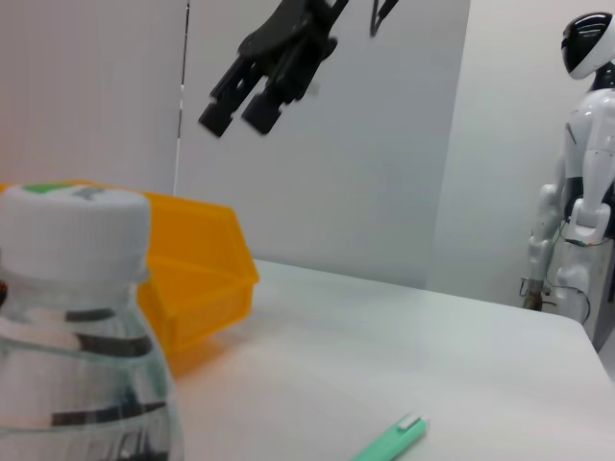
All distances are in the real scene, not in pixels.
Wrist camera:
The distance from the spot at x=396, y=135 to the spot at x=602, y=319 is 140.7 cm.
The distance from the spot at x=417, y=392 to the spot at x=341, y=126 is 45.6 cm.
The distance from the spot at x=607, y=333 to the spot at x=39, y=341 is 208.3 cm.
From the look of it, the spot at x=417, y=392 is 47.6 cm from the camera.
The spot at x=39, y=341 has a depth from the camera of 13.4 cm.
